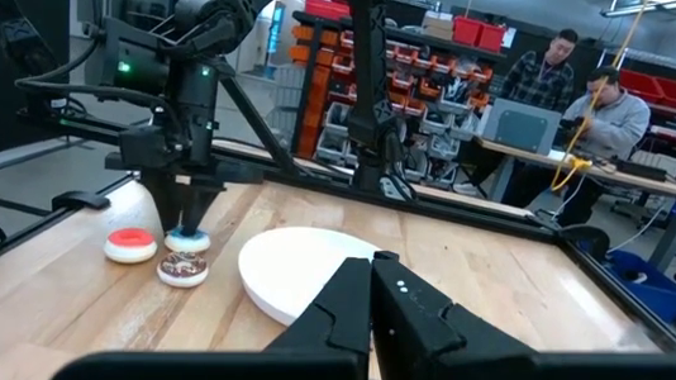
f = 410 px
estimated depth of point (55, 27) (feet) = 7.7
depth to point (434, 317) (feet) = 0.2
more distant of point (601, 299) / point (341, 70) = point (341, 70)
point (470, 5) z distance from camera (feet) = 12.6
estimated depth of point (504, 0) (feet) = 12.5
